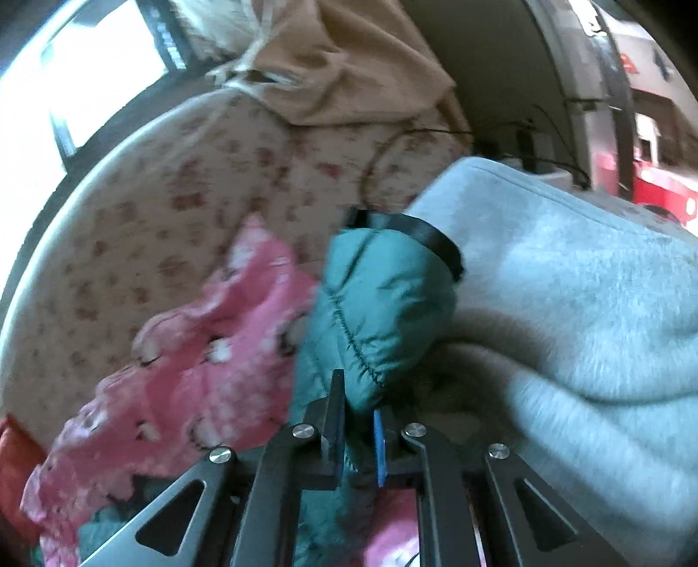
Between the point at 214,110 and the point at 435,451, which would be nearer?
the point at 435,451

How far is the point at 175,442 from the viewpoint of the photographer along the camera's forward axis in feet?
0.887

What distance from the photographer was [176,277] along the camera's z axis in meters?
0.306

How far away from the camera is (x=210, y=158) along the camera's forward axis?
0.269 metres

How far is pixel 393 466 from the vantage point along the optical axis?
0.065 meters

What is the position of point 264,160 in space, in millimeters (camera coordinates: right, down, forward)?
(-110, -188, 292)

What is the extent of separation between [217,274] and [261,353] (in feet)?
0.409

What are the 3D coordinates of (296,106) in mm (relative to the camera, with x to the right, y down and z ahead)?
(-70, -259, 268)

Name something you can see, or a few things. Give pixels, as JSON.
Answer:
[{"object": "pale grey fleece blanket", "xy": [588, 305]}, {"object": "tan cloth", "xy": [349, 65]}, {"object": "black cuff", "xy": [430, 237]}, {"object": "black cable", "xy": [434, 130]}]

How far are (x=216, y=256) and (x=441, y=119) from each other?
0.396 meters

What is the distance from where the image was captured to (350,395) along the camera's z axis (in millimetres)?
100

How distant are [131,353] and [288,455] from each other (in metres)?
0.381

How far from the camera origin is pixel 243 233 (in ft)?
0.990

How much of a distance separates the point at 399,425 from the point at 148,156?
1.366 feet

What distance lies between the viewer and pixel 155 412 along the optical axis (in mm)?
268

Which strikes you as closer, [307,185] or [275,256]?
[275,256]

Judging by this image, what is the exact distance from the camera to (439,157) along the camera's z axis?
33.7cm

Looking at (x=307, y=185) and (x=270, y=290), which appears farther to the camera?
(x=307, y=185)
